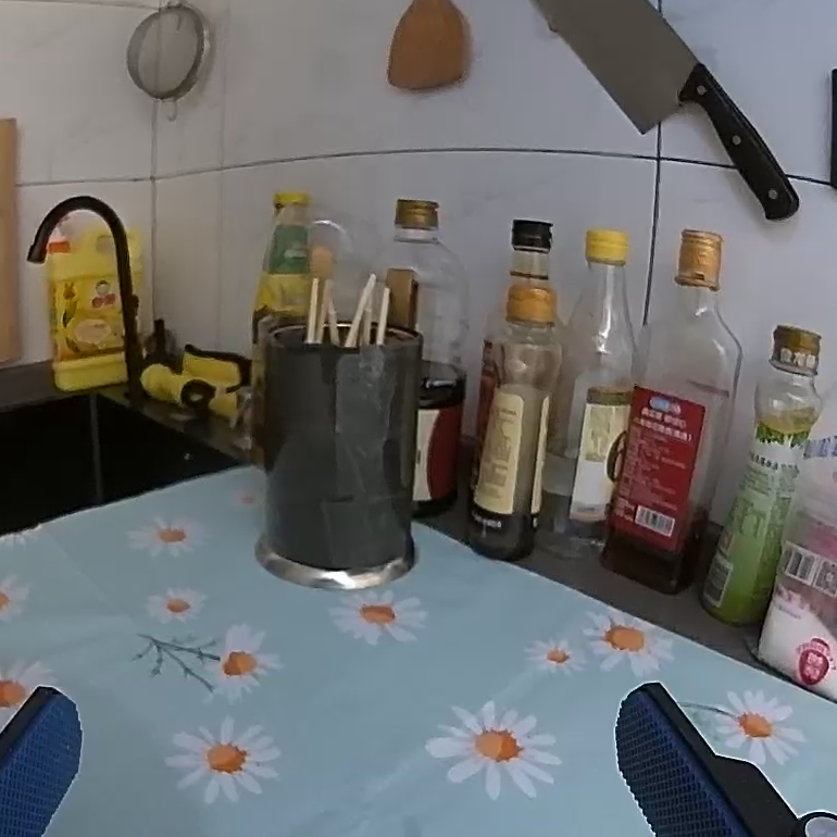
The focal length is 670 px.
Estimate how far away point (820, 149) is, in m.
0.322
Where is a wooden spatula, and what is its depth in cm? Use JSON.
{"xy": [428, 50], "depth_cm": 52.3}
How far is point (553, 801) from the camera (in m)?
0.278
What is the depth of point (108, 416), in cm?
90.1
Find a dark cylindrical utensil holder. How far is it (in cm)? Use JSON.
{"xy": [344, 413], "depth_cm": 41.1}
